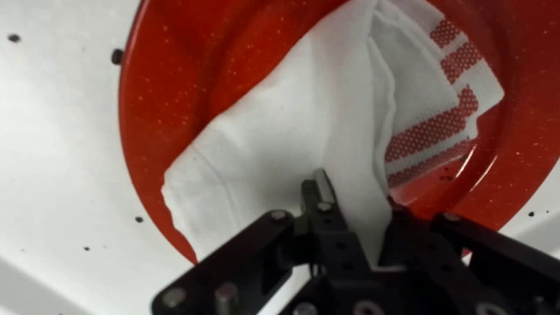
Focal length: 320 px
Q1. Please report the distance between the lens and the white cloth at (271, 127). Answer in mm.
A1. About 154mm.

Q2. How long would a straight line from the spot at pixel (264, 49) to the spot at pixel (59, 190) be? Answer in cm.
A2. About 14.6cm.

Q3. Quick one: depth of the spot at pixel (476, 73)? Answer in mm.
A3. About 157mm.

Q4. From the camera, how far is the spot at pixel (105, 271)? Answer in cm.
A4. About 22.1cm.

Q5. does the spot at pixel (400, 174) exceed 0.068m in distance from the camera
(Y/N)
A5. Y.

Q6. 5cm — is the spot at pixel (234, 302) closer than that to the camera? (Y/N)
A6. N.

